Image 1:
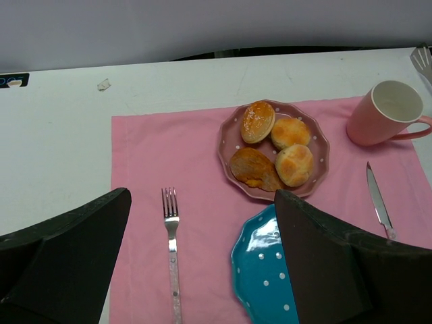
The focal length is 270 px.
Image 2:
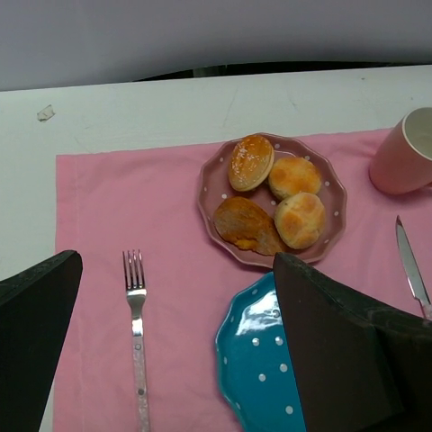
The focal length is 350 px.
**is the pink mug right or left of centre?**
right

